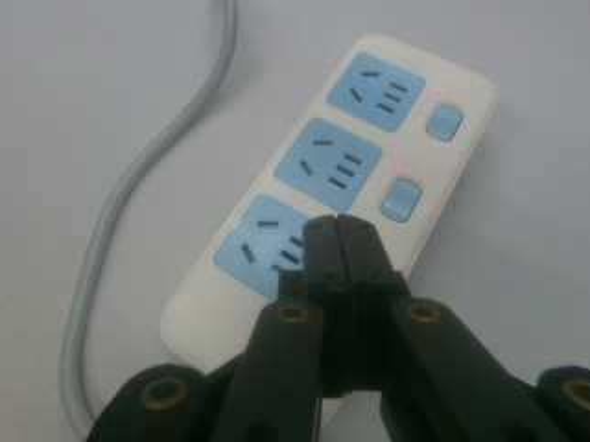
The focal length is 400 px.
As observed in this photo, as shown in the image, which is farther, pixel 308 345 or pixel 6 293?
pixel 6 293

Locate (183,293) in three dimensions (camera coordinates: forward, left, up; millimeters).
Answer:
(146, 41, -26)

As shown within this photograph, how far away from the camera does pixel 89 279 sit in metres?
0.18

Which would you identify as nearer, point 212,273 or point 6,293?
point 212,273

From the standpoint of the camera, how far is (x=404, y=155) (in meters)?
0.16

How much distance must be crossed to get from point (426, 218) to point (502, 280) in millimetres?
51

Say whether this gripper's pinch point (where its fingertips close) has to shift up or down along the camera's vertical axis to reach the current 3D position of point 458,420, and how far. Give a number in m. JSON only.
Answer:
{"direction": "down", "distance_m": 0.018}

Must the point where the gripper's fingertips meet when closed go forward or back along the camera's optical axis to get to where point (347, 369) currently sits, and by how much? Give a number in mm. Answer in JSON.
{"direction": "back", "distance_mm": 31}

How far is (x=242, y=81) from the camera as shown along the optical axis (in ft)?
0.71

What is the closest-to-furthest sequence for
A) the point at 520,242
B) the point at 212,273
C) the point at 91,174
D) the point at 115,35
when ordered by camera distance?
1. the point at 212,273
2. the point at 520,242
3. the point at 91,174
4. the point at 115,35

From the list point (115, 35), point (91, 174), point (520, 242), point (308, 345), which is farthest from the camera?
point (115, 35)

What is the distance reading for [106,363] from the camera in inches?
6.58

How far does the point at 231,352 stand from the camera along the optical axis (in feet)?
0.45

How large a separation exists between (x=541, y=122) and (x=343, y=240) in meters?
0.16

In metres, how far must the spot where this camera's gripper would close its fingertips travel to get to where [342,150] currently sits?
0.06

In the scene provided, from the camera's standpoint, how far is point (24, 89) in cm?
22.2

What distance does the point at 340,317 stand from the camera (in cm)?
8.1

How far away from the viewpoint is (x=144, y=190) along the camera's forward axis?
0.20 metres

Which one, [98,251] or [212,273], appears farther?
[98,251]

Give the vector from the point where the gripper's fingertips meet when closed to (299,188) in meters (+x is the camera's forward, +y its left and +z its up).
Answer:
(0.047, 0.008, 0.019)

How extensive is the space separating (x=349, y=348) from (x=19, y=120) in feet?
0.73

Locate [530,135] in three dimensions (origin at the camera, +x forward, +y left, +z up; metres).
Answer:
(0.197, -0.117, 0.043)

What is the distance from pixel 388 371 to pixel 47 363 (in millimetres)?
157

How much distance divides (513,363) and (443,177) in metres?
0.08

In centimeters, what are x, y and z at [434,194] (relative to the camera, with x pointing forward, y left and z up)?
(15.6, -5.5, 1.1)

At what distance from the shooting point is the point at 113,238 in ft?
0.61
